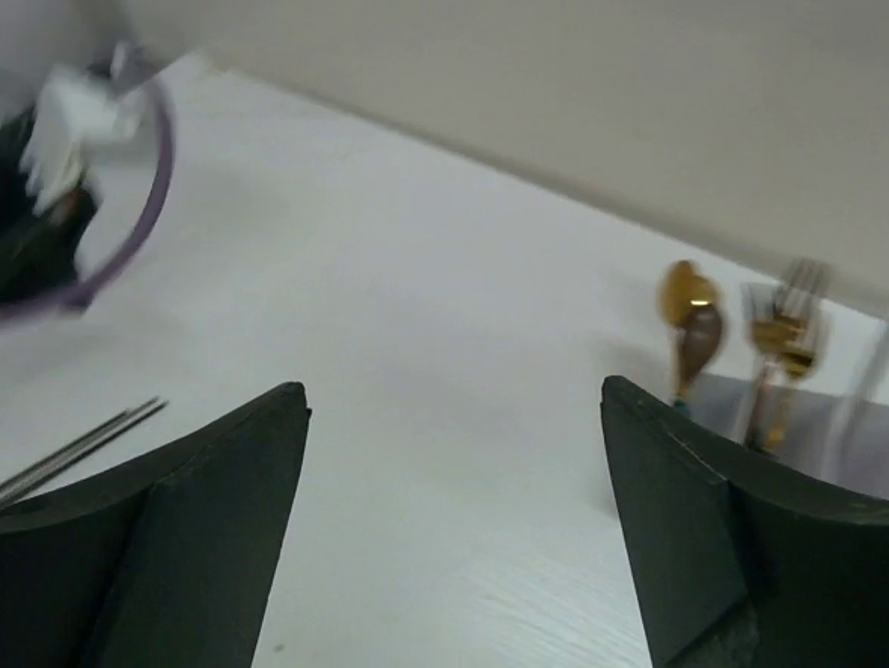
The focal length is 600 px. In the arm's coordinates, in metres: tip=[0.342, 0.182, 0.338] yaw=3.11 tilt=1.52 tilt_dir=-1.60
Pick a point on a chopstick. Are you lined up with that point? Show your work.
Chopstick: at (98, 438)
Going straight down, the gripper lands at: (446, 627)
Error right in the image ≈ -0.280 m
Error up in the image ≈ 0.131 m
Image right, in the arm's axes = (cos(yaw), sin(yaw)) = (cos(3.11), sin(3.11)) = (-1.000, 0.032)
Image up, in the arm's axes = (-sin(yaw), cos(yaw)) = (-0.032, -1.000)
Move = error right · image right + error up · image up = -0.280 · (-1.000, 0.032) + 0.131 · (-0.032, -1.000) = (0.276, -0.140) m
New position = tip + move = (0.342, 0.182) + (0.276, -0.140) = (0.618, 0.042) m
Length of the move = √(0.276² + (-0.140)²) = 0.309 m
Lined up (within 0.02 m)? 0.309 ≥ 0.02, so no
